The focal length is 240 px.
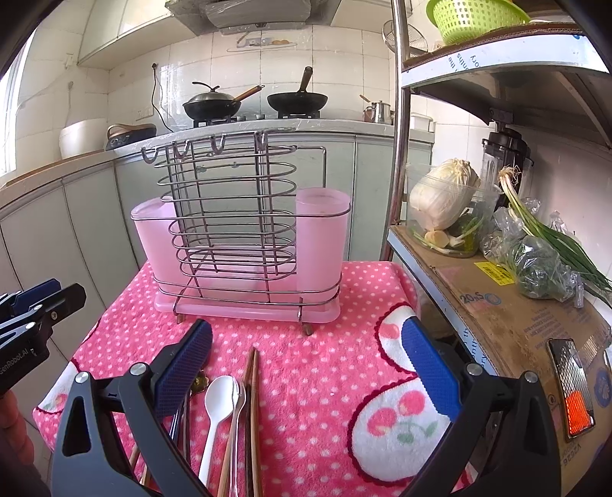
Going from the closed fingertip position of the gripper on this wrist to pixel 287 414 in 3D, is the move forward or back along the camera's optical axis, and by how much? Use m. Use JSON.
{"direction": "forward", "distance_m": 0.064}

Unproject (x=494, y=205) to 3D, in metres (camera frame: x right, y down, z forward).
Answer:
(0.373, -0.097, 0.353)

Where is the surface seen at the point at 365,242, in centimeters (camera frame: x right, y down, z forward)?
(27.7, -5.8, 111.9)

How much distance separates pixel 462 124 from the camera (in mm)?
659

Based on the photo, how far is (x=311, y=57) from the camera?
43.21 inches

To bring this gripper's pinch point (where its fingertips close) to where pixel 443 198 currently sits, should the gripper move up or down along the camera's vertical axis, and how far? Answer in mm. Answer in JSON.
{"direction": "up", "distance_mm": 140}

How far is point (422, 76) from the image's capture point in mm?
315

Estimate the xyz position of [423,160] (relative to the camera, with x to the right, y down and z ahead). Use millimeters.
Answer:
(533, -432, 932)

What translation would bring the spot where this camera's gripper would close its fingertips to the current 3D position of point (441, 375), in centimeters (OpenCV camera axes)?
(4.8, 0.8, -6.2)

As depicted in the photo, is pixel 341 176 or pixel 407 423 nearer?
pixel 407 423

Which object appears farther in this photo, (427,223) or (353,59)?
(353,59)

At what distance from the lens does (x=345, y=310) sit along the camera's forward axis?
33.2 cm

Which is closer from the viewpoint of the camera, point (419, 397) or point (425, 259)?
point (419, 397)

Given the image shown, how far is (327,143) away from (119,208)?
1.07m

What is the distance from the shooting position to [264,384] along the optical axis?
0.736ft

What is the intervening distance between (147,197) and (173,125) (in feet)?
2.23

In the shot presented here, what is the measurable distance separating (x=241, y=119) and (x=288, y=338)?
3.281 feet

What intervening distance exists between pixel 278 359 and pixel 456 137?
0.98 m

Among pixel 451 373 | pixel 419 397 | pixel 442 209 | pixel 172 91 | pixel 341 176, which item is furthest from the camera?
pixel 172 91

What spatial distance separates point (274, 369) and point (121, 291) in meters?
1.16

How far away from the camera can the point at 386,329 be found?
29.4 cm

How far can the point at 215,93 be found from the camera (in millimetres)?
929

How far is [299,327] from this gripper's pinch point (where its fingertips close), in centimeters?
18.5

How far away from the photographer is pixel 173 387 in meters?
0.07

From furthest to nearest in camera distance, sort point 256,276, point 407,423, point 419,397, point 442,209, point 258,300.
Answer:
1. point 442,209
2. point 256,276
3. point 258,300
4. point 419,397
5. point 407,423

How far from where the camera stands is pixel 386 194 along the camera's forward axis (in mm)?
1006

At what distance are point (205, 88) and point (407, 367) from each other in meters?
1.69
